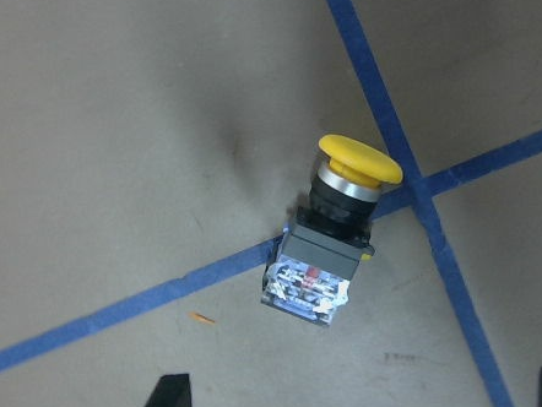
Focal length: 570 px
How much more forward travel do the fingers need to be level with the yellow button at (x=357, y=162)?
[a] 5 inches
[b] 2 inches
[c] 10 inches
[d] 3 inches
d
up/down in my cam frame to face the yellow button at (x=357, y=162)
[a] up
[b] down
a
